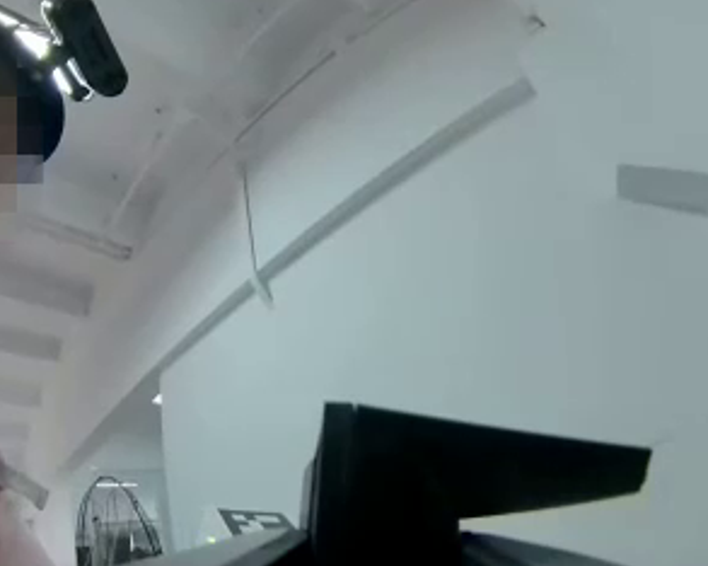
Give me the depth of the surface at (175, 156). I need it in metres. 2.306
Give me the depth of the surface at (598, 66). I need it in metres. 0.872
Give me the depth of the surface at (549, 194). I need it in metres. 0.931
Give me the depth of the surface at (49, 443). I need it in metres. 3.381
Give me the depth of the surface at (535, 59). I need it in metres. 1.044
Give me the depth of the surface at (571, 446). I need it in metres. 0.095
